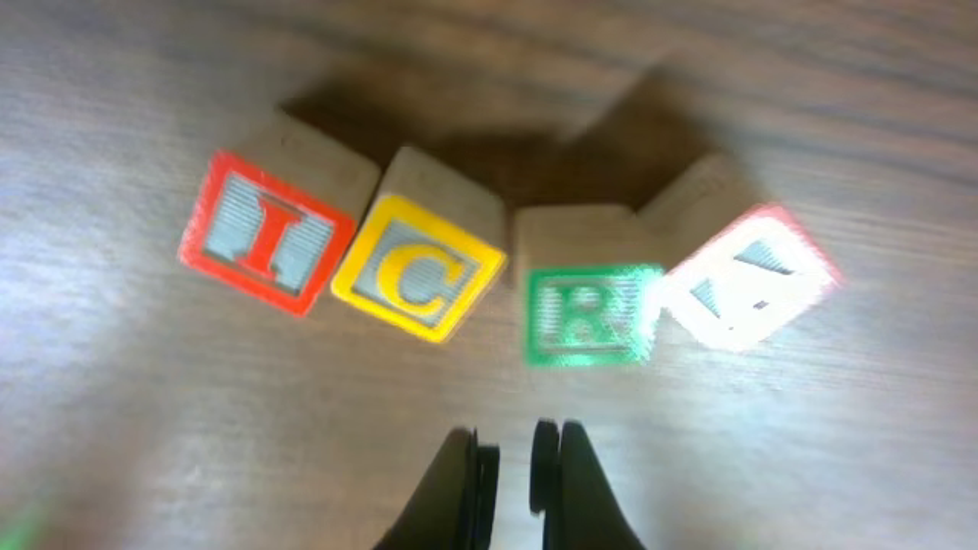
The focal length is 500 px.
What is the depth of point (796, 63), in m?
0.12
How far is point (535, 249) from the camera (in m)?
0.11
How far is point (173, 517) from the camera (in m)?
0.21
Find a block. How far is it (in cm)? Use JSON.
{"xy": [425, 258], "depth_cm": 10.7}
